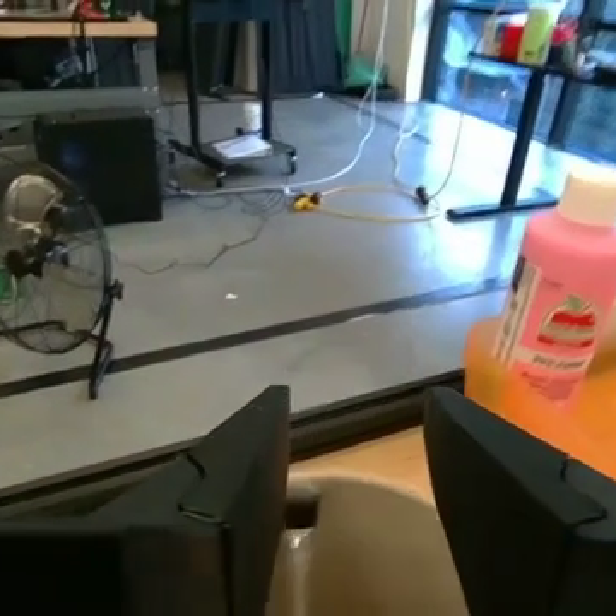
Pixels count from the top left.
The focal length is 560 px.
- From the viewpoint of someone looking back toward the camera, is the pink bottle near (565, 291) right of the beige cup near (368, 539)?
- No.
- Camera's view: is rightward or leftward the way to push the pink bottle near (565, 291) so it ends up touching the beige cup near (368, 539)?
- Leftward.
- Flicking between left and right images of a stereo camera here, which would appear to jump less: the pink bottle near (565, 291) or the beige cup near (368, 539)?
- The pink bottle.
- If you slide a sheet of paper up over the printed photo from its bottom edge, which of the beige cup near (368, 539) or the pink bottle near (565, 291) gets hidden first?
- The beige cup.
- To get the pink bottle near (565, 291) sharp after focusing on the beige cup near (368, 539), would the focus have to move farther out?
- Yes.
